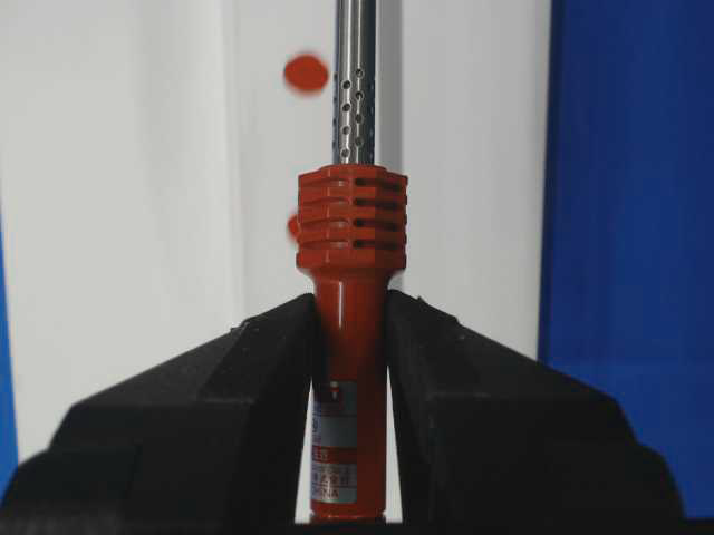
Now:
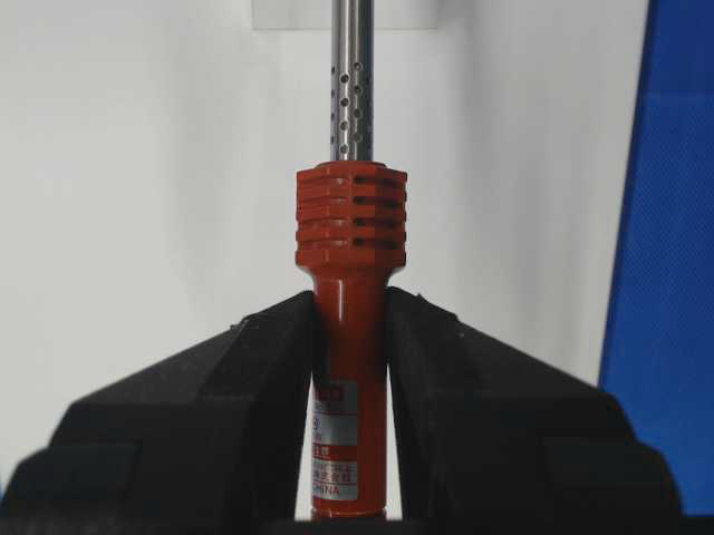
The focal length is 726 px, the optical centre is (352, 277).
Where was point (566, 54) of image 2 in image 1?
hidden
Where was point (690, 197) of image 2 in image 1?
hidden
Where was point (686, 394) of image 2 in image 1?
out of view
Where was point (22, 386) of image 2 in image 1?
out of view
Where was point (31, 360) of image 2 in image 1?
out of view
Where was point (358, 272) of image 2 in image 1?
moved
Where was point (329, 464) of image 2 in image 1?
moved
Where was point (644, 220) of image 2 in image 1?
hidden
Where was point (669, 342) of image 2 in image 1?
out of view
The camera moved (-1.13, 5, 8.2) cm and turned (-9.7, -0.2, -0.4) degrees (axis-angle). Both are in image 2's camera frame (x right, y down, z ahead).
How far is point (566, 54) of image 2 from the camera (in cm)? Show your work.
In image 1: hidden, so can't triangulate
Depth: about 24.2 cm
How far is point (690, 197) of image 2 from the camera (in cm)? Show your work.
In image 1: hidden, so can't triangulate
Depth: about 26.9 cm
